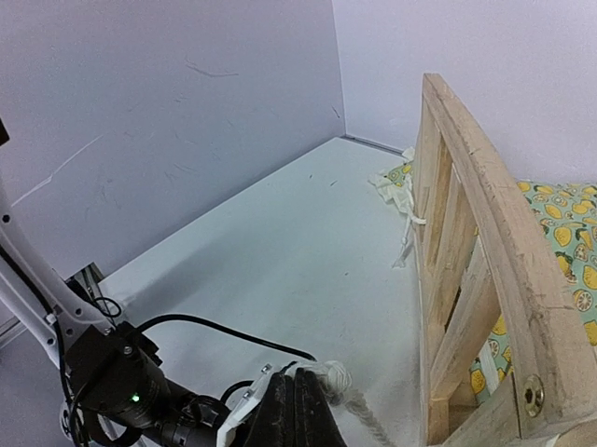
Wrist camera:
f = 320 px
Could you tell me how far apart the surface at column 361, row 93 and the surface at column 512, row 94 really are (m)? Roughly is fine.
0.40 m
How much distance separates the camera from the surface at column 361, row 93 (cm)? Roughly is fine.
79 cm
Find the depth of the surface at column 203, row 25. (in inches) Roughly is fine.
20 in
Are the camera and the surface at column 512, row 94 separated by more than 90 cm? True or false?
False
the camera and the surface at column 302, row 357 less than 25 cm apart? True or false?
False
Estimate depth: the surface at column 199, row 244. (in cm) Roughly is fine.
59 cm
